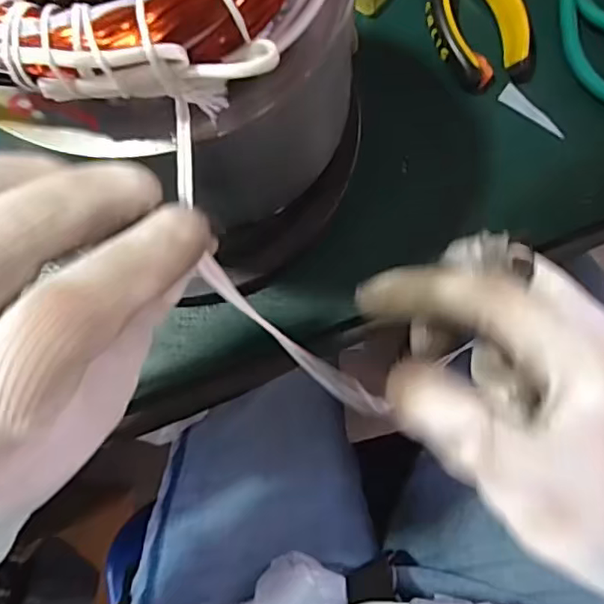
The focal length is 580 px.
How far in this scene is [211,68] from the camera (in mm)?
162

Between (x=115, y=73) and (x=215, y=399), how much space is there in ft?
0.685

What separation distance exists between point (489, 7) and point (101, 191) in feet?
0.941

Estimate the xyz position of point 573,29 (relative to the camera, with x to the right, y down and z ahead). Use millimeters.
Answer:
(159, -160, 323)

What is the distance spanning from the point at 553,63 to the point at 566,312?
0.681ft

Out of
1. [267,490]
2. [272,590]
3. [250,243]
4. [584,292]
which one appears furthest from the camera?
[267,490]

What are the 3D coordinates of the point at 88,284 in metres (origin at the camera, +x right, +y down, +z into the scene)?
(-0.050, -0.005, 0.139)

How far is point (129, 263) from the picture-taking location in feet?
0.477

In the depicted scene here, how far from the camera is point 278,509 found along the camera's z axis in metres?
0.466

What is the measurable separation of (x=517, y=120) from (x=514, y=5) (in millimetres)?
66

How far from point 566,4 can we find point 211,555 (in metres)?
0.446

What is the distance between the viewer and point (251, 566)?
439 mm

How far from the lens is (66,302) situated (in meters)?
0.136

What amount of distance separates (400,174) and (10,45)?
8.37 inches

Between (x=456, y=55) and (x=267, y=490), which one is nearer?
(x=456, y=55)

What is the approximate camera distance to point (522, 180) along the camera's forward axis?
314 millimetres

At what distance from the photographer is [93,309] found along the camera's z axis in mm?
138

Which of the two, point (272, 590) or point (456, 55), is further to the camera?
point (272, 590)

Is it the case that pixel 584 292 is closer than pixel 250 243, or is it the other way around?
pixel 584 292

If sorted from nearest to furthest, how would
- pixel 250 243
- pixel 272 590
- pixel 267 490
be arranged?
pixel 250 243, pixel 272 590, pixel 267 490

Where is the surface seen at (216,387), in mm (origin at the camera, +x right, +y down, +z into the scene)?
(-46, 46, 329)

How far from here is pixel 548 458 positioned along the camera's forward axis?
180 mm

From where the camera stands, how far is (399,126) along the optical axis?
1.060 ft
